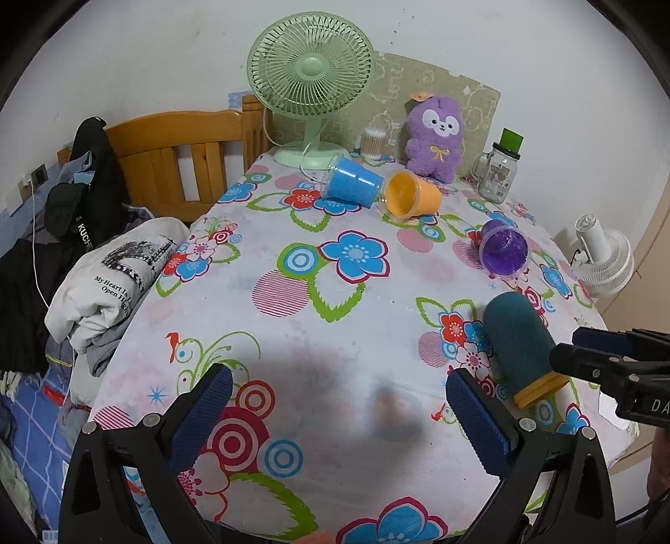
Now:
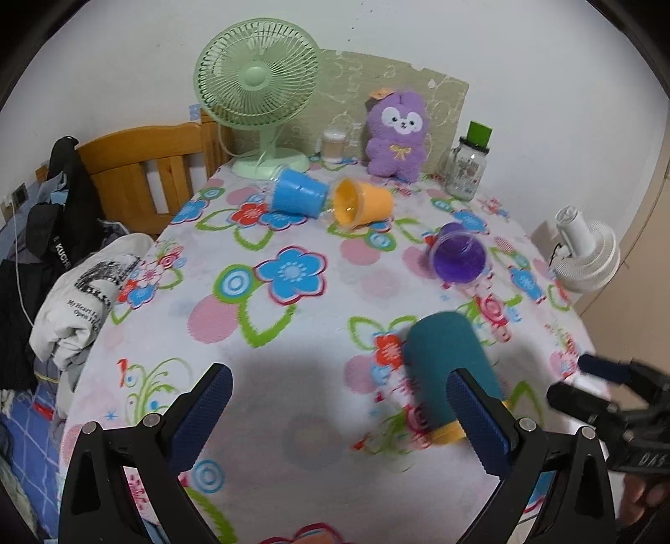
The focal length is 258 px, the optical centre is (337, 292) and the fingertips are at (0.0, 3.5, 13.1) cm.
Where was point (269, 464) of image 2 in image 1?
[351, 440]
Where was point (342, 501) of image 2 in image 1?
[425, 472]
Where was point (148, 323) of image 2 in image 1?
[203, 296]
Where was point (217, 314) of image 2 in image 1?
[284, 289]
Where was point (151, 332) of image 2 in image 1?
[208, 305]
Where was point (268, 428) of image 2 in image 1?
[347, 402]
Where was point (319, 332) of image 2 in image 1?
[389, 310]
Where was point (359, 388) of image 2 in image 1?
[432, 362]
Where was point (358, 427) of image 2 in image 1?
[435, 398]
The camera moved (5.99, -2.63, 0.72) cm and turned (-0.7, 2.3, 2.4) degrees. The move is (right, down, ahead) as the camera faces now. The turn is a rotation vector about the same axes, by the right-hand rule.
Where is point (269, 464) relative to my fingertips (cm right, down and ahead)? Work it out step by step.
In image 1: (351, 440)
Lens distortion: too large to triangulate
Depth ≈ 15.8 cm
Right of the camera ≈ -5.1 cm
Down from the camera ≈ 13.0 cm
From the fingertips = (right, down, depth) - fingertips = (-5.1, 13.0, 15.8) - (0.0, 3.5, 13.1) = (-5.1, 9.5, 2.7) cm
Between the fingers? no
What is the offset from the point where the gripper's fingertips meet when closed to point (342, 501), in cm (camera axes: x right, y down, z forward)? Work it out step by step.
In image 1: (425, 472)
Lens distortion: too large to triangulate
Depth ≈ 14.4 cm
Right of the camera ≈ 0.4 cm
Down from the camera ≈ 15.4 cm
From the fingertips = (right, down, depth) - fingertips = (0.4, 15.4, 14.4) - (0.0, 3.5, 13.1) = (0.4, 11.9, 1.3) cm
Between the fingers? no
